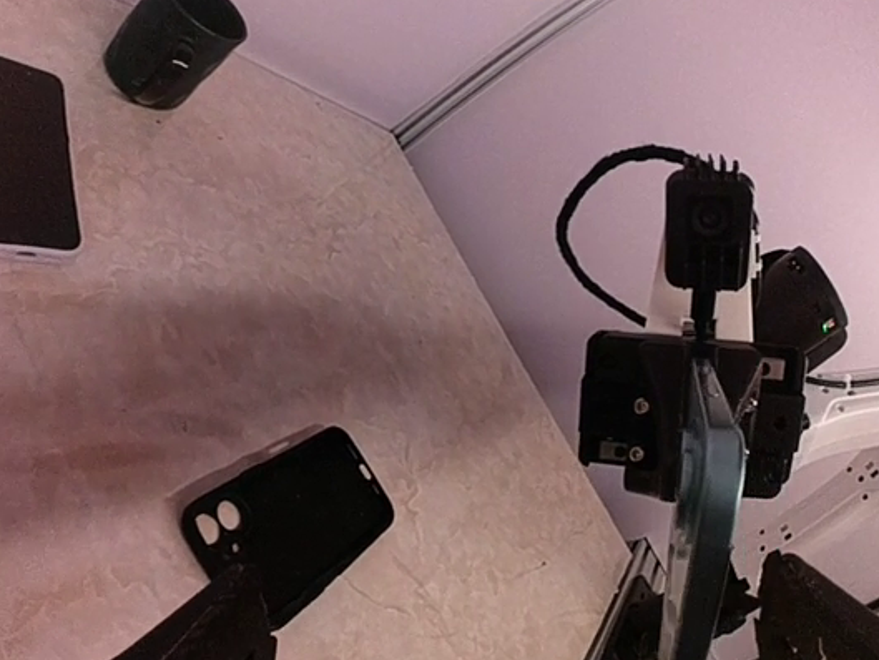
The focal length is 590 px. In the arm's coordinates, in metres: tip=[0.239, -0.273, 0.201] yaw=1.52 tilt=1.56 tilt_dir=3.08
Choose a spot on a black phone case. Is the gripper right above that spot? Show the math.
Black phone case: at (313, 506)
Spot straight below the gripper: below the image
Error right in the image ~ 0.057 m
Error up in the image ~ 0.173 m
Image right, in the arm's axes = (cos(yaw), sin(yaw)) = (cos(1.52), sin(1.52)) = (0.051, 0.999)
Image up, in the arm's axes = (-sin(yaw), cos(yaw)) = (-0.999, 0.051)
Move = error right * image right + error up * image up = 0.057 * (0.051, 0.999) + 0.173 * (-0.999, 0.051) = (-0.170, 0.066) m
New position = tip + move = (0.239, -0.273) + (-0.170, 0.066) = (0.069, -0.207) m
Distance to move = sqrt((-0.170)**2 + 0.066**2) = 0.182 m
Lined up (within 0.02 m)? 0.182 >= 0.02, so no
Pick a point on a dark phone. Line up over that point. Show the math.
Dark phone: at (22, 157)
Spot straight below the gripper: below the image
Error right in the image ~ -0.206 m
Error up in the image ~ 0.190 m
Image right, in the arm's axes = (cos(yaw), sin(yaw)) = (cos(1.52), sin(1.52)) = (0.051, 0.999)
Image up, in the arm's axes = (-sin(yaw), cos(yaw)) = (-0.999, 0.051)
Move = error right * image right + error up * image up = -0.206 * (0.051, 0.999) + 0.190 * (-0.999, 0.051) = (-0.200, -0.196) m
New position = tip + move = (0.239, -0.273) + (-0.200, -0.196) = (0.039, -0.469) m
Distance to move = sqrt((-0.200)**2 + (-0.196)**2) = 0.280 m
Lined up already (within 0.02 m)? 0.280 >= 0.02, so no
